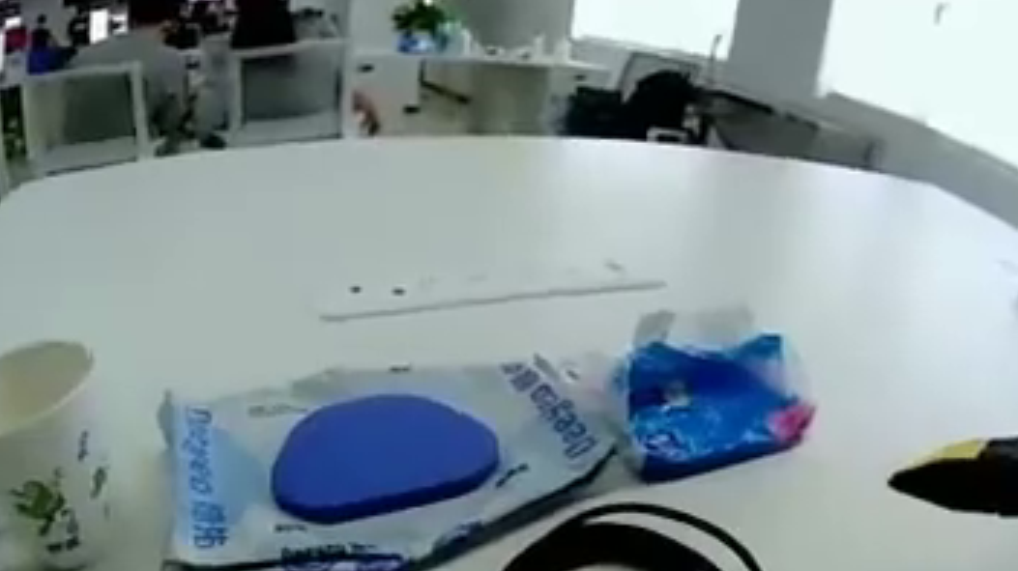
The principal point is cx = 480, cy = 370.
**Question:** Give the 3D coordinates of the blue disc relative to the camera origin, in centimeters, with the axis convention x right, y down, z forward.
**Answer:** (-6.6, 3.5, 28.7)

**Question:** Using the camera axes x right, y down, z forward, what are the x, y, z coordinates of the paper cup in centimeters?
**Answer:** (-17.7, 2.0, 17.5)

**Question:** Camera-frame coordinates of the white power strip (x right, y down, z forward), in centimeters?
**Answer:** (-11.8, -5.9, 44.5)

